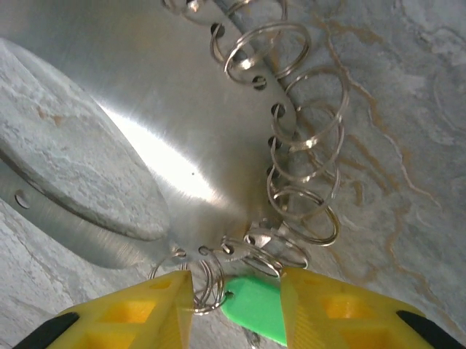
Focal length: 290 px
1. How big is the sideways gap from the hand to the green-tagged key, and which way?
Right by 0.007 metres.
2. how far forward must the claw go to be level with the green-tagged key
0.006 metres.
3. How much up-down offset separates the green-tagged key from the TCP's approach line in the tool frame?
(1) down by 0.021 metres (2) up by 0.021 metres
1
